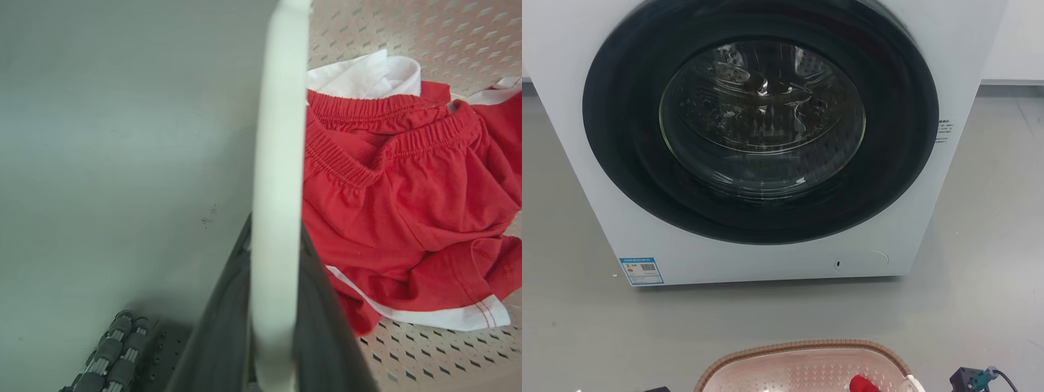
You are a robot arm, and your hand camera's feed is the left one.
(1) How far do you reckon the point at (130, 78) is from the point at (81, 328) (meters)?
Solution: About 0.196 m apart.
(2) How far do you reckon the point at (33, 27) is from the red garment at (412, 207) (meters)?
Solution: About 0.296 m apart.
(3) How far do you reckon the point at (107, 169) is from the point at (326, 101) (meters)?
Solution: About 0.167 m apart.
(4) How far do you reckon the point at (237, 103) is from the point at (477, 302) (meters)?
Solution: About 0.242 m apart.
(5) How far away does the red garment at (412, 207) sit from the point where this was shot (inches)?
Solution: Roughly 7.2 in from the viewpoint.
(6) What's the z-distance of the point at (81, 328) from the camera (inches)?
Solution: About 8.1 in from the camera.
